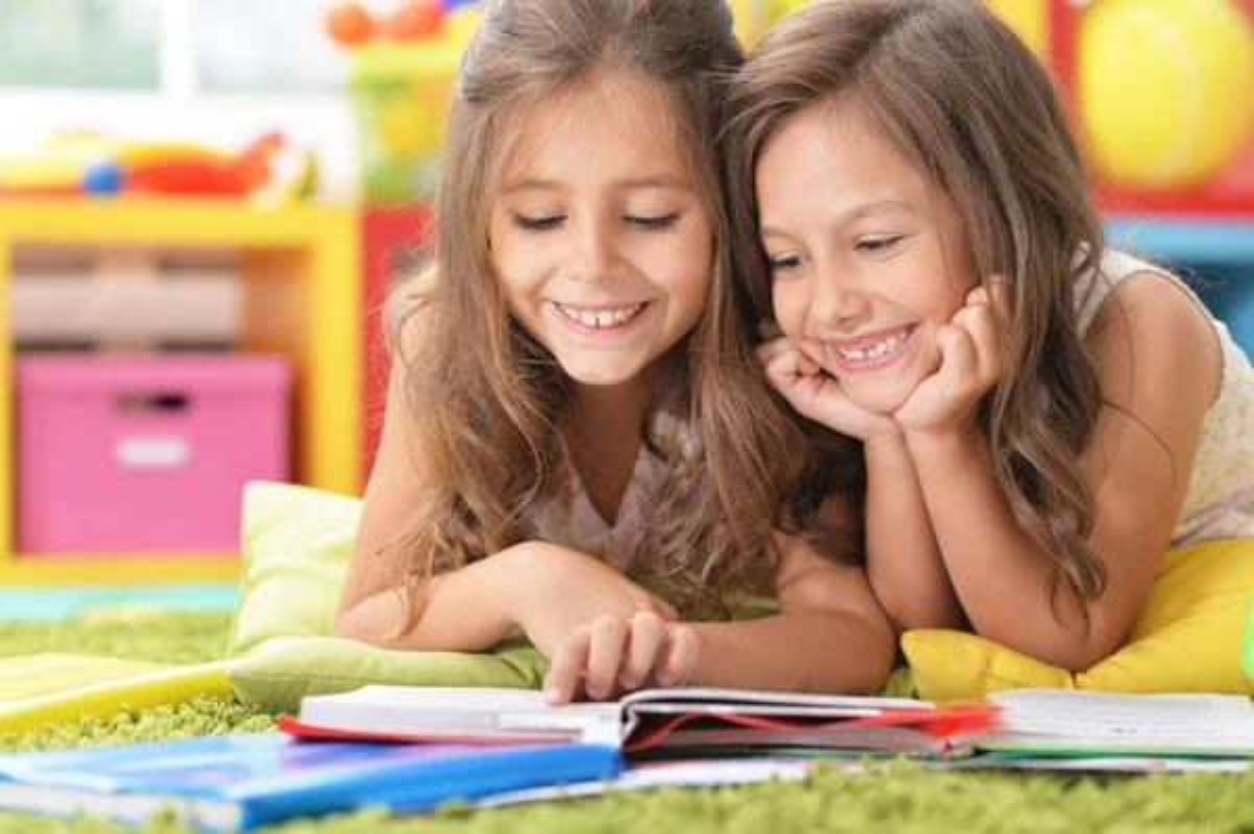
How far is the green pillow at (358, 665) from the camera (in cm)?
119.0
